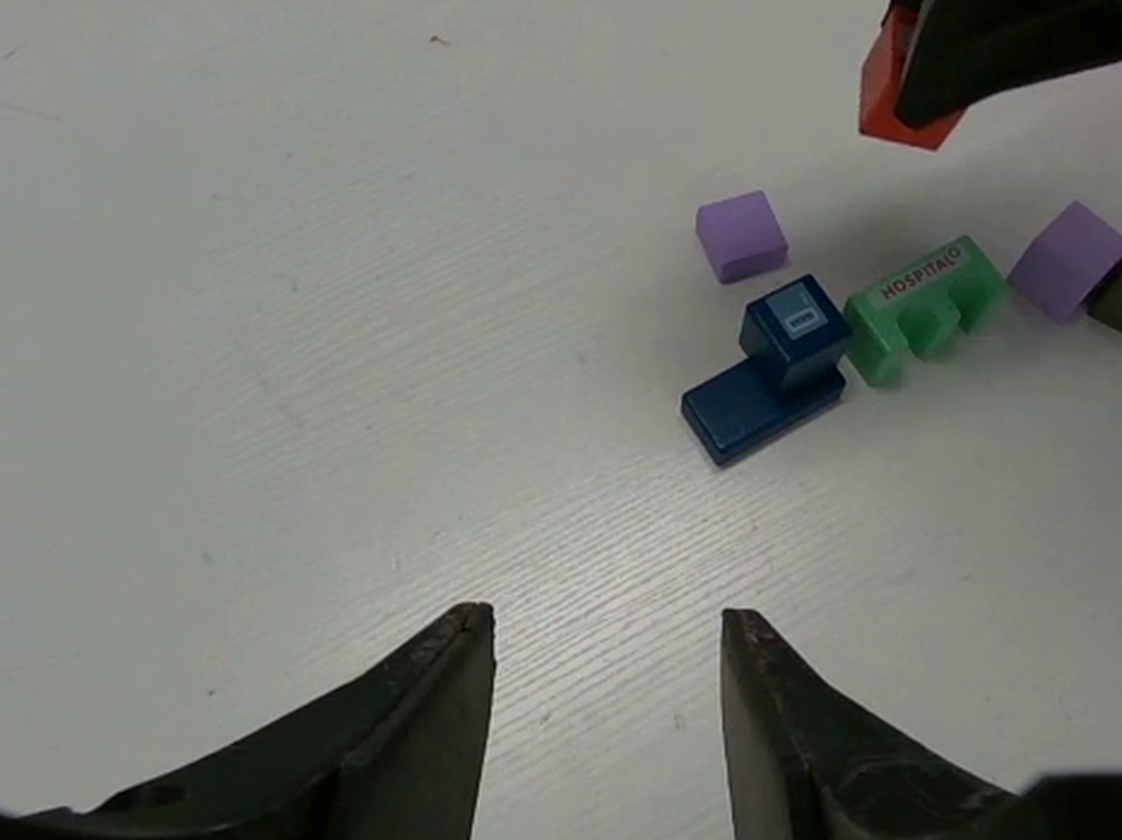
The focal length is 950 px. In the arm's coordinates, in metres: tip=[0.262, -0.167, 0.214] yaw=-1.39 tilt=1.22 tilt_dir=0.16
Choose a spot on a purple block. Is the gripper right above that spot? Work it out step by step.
Purple block: at (737, 229)
Where the gripper would land: (599, 755)
Error right in the image ≈ 0.055 m
Error up in the image ≈ 0.212 m
Image right, in the arm's axes = (cos(yaw), sin(yaw)) = (cos(-1.39), sin(-1.39)) = (0.180, -0.984)
Image up, in the arm's axes = (-sin(yaw), cos(yaw)) = (0.984, 0.180)
Move = error right * image right + error up * image up = 0.055 * (0.180, -0.984) + 0.212 * (0.984, 0.180) = (0.219, -0.016) m
Goal = tip + move = (0.262, -0.167) + (0.219, -0.016) = (0.481, -0.183) m
Distance to move = sqrt(0.219^2 + (-0.016)^2) = 0.220 m
Lined up (within 0.02 m)? 0.220 >= 0.02, so no
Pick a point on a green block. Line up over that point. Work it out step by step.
Green block: at (913, 314)
Where the gripper would land: (599, 755)
Error right in the image ≈ 0.121 m
Error up in the image ≈ 0.166 m
Image right, in the arm's axes = (cos(yaw), sin(yaw)) = (cos(-1.39), sin(-1.39)) = (0.180, -0.984)
Image up, in the arm's axes = (-sin(yaw), cos(yaw)) = (0.984, 0.180)
Move = error right * image right + error up * image up = 0.121 * (0.180, -0.984) + 0.166 * (0.984, 0.180) = (0.185, -0.089) m
Goal = tip + move = (0.262, -0.167) + (0.185, -0.089) = (0.447, -0.256) m
Distance to move = sqrt(0.185^2 + (-0.089)^2) = 0.205 m
Lined up before moving (within 0.02 m)? 0.205 >= 0.02, so no
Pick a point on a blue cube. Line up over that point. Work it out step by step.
Blue cube: at (795, 333)
Where the gripper would land: (599, 755)
Error right in the image ≈ 0.069 m
Error up in the image ≈ 0.145 m
Image right, in the arm's axes = (cos(yaw), sin(yaw)) = (cos(-1.39), sin(-1.39)) = (0.180, -0.984)
Image up, in the arm's axes = (-sin(yaw), cos(yaw)) = (0.984, 0.180)
Move = error right * image right + error up * image up = 0.069 * (0.180, -0.984) + 0.145 * (0.984, 0.180) = (0.155, -0.042) m
Goal = tip + move = (0.262, -0.167) + (0.155, -0.042) = (0.417, -0.209) m
Distance to move = sqrt(0.155^2 + (-0.042)^2) = 0.161 m
Lined up before moving (within 0.02 m)? 0.161 >= 0.02, so no
